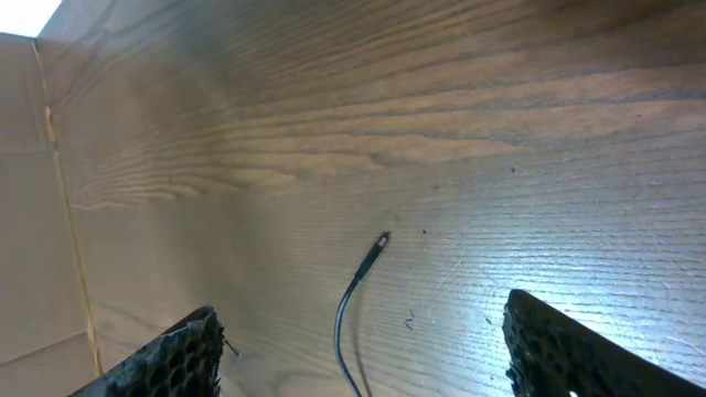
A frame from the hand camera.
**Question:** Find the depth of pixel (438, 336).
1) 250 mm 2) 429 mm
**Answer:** 1

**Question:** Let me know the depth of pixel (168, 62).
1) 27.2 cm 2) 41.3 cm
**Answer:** 2

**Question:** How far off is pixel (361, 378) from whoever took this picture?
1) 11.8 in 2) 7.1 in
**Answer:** 1

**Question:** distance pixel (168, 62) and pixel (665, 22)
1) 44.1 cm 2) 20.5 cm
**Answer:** 1

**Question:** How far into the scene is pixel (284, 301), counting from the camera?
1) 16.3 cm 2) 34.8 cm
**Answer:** 2

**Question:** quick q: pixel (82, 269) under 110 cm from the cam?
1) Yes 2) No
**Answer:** 1

